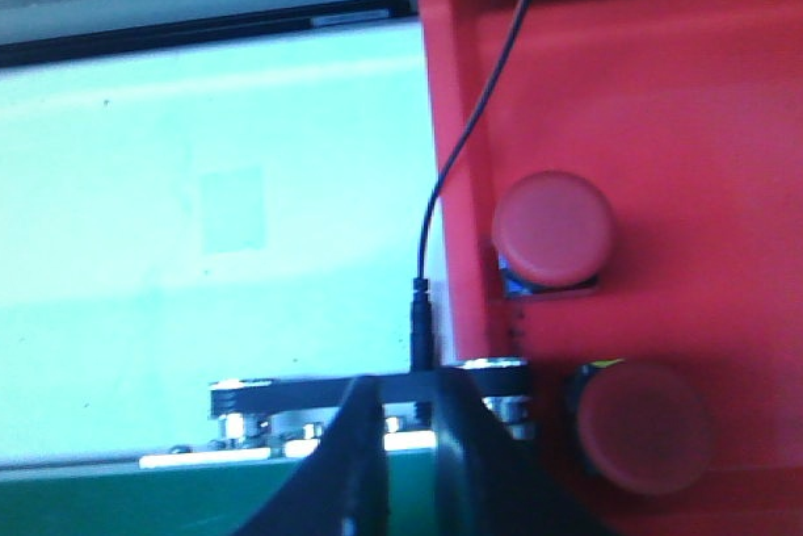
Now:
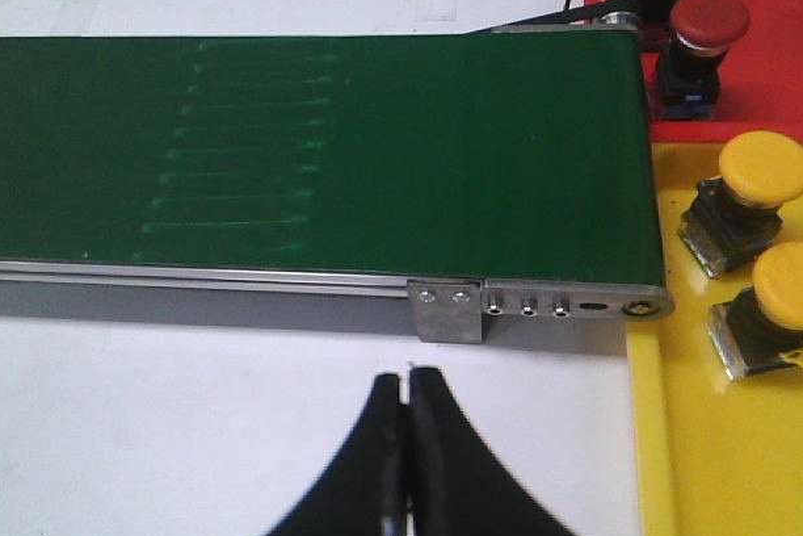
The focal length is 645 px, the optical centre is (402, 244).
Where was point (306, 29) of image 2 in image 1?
[43, 281]
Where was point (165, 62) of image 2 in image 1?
out of view
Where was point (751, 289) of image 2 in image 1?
out of view
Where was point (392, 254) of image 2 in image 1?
out of view
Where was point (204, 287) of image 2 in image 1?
out of view
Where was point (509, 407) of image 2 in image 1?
out of view
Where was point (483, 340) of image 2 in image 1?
out of view
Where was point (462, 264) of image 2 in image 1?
out of view
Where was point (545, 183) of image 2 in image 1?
out of view
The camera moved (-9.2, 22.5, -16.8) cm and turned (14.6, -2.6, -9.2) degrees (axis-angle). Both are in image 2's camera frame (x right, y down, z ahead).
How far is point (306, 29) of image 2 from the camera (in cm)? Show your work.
Same point in image 1: (43, 281)
Lens distortion: small
With the camera's turn undone = (43, 281) rotated by (-14.6, 2.6, 9.2) degrees = (54, 390)
Parallax in y = 390 - 29 = 361 px
Pixels from centre = 390 - 244 = 146 px
Depth = (focal length × move down - pixels from centre × move ahead) / parallax = (645 × 22.5 - 146 × (-16.8)) / 361 = (14512.5 - (-2452.8)) / 361 = 16965.3 / 361 = 47.0 cm
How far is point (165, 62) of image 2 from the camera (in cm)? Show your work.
Same point in image 1: out of view, so can't triangulate
Depth by eye ≈ 36.5 cm
